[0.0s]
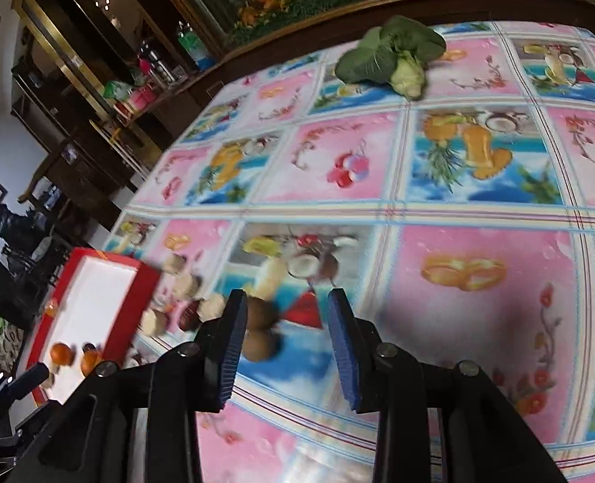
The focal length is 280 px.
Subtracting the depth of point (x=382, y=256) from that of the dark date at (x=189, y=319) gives 31 mm.
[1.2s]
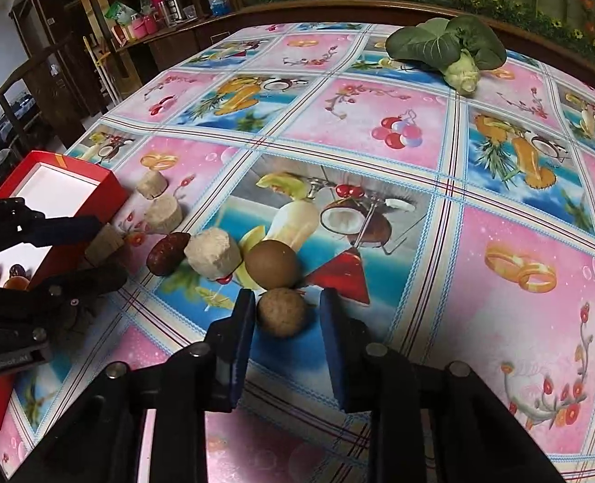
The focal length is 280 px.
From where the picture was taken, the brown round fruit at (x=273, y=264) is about 123 mm away.
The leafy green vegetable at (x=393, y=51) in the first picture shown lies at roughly 235 mm from the camera.
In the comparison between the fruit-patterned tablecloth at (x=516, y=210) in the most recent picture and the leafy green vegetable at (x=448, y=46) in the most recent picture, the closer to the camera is the fruit-patterned tablecloth.
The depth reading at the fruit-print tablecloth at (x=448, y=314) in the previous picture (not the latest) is 136 mm.
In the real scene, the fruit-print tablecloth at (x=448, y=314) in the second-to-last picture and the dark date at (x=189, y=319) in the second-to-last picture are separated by 186 mm, point to point.
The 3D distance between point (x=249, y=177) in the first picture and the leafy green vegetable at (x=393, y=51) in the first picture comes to 216 mm.
